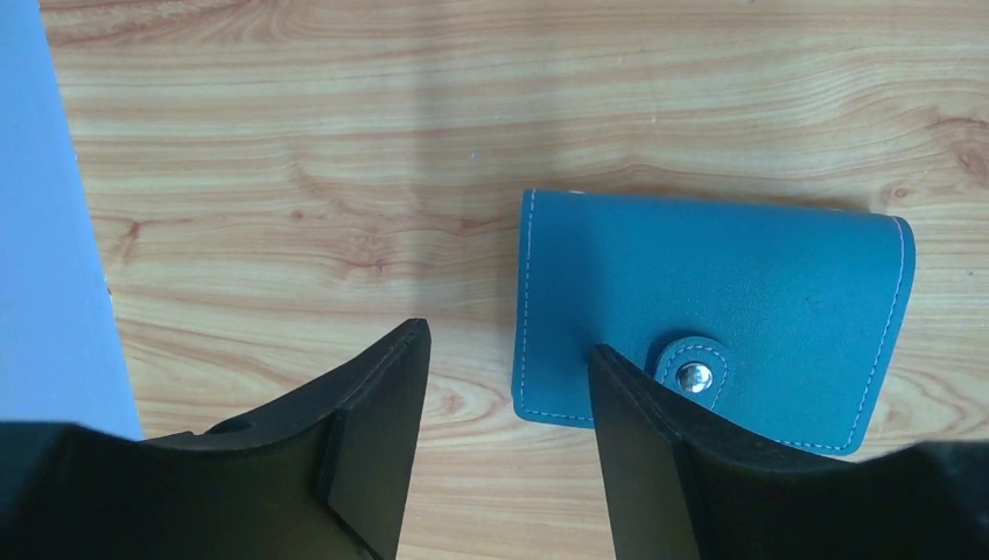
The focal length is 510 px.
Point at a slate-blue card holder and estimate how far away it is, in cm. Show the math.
Pixel: (757, 291)
Opposite edges: (518, 303), (895, 337)
Apparent size = sqrt((895 - 518)^2 + (337 - 303)^2) = 379 px
True size: about 10.0 cm
Distance from the camera = focal length * true size / apparent size = 510 * 10.0 / 379 = 13.5 cm
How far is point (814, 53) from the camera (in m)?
0.136
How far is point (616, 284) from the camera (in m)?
0.137
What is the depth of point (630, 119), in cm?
14.8
